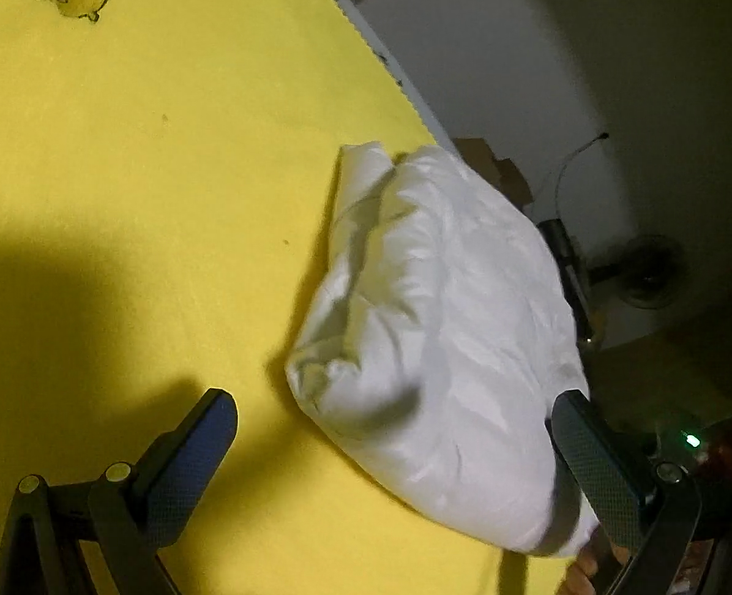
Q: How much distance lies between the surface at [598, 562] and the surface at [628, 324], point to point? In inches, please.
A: 99.6
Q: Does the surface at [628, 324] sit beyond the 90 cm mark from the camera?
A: yes
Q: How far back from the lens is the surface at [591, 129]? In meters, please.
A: 1.428
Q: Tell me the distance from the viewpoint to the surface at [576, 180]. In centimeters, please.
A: 162.5
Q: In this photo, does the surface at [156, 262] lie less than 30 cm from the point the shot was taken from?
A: yes
